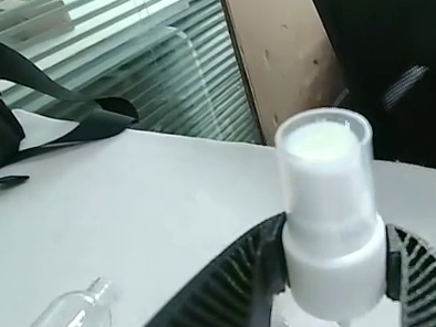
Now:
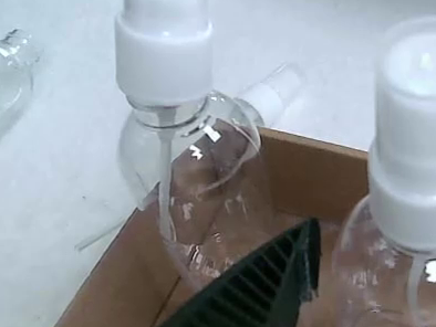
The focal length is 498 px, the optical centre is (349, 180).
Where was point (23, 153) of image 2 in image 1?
out of view
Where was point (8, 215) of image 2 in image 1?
out of view
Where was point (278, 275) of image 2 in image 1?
on the gripper
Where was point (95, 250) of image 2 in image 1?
out of view
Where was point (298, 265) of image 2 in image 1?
on the gripper
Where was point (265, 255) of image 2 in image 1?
on the gripper
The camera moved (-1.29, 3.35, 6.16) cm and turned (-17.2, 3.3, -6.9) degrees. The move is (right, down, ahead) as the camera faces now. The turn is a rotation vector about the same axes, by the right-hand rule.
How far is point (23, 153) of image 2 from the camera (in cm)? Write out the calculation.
In image 1: out of view, so can't triangulate
Depth ≈ 26.4 cm
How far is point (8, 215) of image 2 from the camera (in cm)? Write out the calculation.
In image 1: out of view, so can't triangulate
Depth ≈ 23.9 cm
